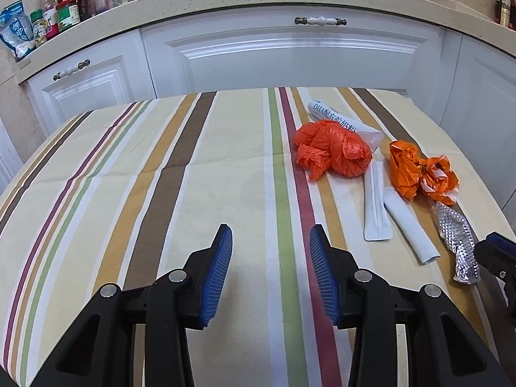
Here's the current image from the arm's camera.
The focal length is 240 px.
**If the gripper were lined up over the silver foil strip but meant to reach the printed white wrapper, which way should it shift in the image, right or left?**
left

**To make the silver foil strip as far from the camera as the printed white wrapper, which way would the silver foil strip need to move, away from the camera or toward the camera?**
away from the camera

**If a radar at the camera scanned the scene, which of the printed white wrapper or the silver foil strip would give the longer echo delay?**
the printed white wrapper

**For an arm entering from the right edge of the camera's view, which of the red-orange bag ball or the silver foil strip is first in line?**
the silver foil strip

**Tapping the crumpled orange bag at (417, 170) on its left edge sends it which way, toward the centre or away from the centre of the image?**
away from the centre

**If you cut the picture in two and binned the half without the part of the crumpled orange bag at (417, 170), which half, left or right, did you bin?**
left

